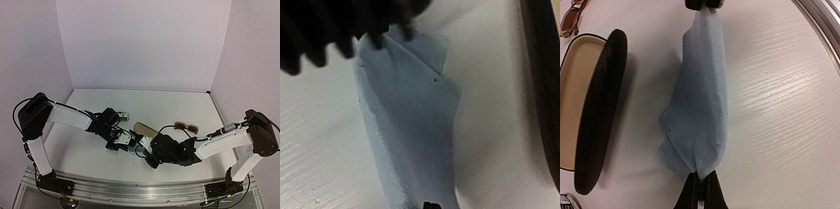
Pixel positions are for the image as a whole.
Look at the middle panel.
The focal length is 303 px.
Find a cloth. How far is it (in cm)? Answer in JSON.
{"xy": [412, 123], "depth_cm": 16.3}
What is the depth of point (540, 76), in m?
0.145
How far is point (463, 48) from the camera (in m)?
0.193
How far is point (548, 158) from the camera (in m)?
0.141
